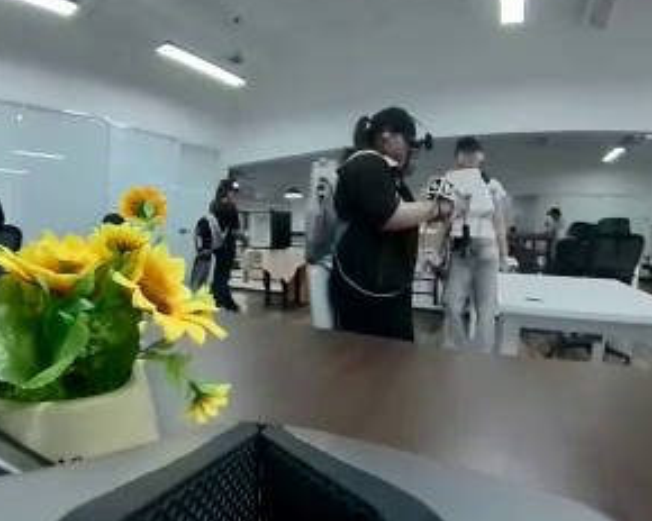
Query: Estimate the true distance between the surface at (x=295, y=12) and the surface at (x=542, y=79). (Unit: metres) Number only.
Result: 3.09
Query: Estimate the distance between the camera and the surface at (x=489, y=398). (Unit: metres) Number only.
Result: 0.44
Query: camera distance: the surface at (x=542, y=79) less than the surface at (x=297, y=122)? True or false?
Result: true
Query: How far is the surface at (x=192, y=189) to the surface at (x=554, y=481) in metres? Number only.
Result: 5.29
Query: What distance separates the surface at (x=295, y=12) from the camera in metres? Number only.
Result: 3.67
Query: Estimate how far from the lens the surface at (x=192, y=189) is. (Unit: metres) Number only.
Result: 4.87
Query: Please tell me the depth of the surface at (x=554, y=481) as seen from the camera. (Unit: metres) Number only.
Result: 0.27
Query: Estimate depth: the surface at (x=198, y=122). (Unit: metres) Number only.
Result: 4.84
